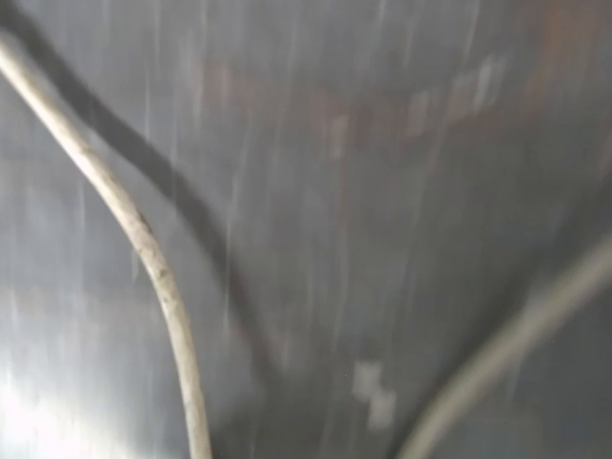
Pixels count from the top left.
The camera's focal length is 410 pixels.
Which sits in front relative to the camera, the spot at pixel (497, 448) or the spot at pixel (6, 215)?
Between the spot at pixel (6, 215) and the spot at pixel (497, 448), the nearer to the camera turns out to be the spot at pixel (6, 215).

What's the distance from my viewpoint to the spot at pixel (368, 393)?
Measured from the camera, the spot at pixel (368, 393) is 3.6 inches away.

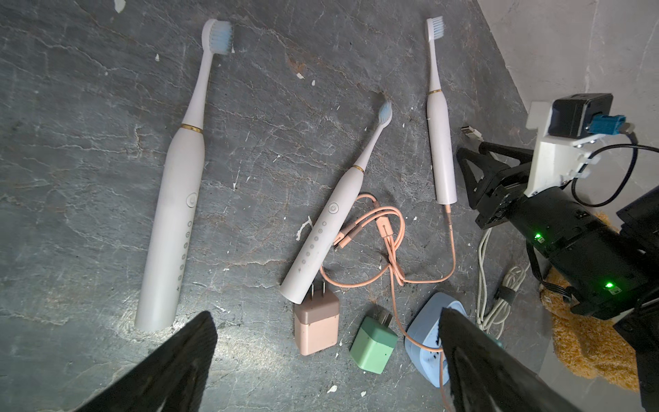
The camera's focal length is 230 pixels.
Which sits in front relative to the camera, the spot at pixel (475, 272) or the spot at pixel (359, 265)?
Between the spot at pixel (359, 265) and the spot at pixel (475, 272), the nearer to the camera turns out to be the spot at pixel (359, 265).

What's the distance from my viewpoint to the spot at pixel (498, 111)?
Measured from the camera, the spot at pixel (498, 111) is 14.9 inches away.

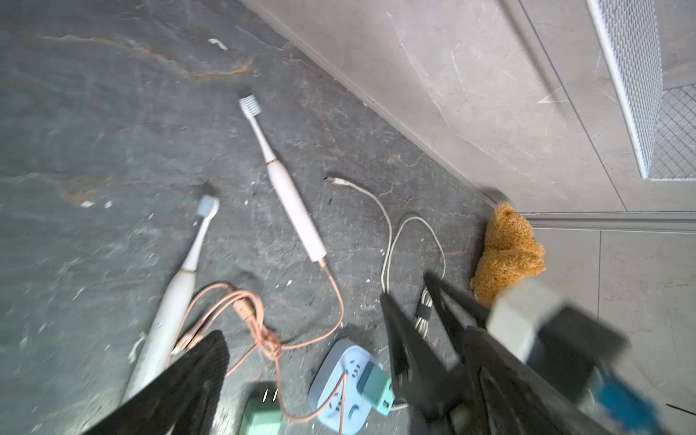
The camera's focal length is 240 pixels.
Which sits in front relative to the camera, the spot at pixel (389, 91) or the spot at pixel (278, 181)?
Between the spot at pixel (278, 181) and the spot at pixel (389, 91), the nearer to the camera turns out to be the spot at pixel (278, 181).

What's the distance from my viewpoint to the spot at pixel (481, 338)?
Measured from the camera, the spot at pixel (481, 338) is 3.4 inches away.

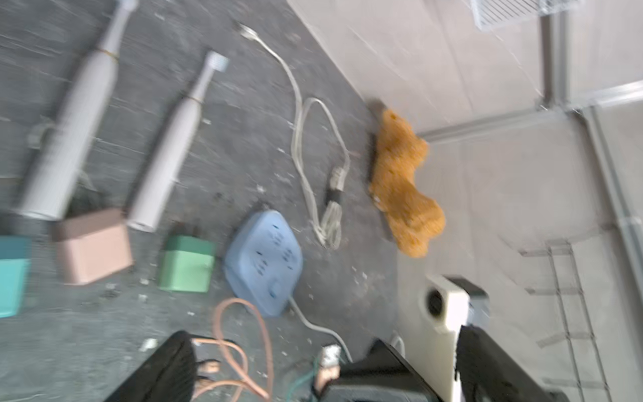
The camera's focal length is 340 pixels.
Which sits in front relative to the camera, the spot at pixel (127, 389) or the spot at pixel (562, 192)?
Between the spot at pixel (562, 192) and the spot at pixel (127, 389), the nearer to the camera turns out to be the spot at pixel (127, 389).

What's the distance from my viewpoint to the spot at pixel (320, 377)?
Measured from the camera, the spot at pixel (320, 377) is 9.5 inches away.

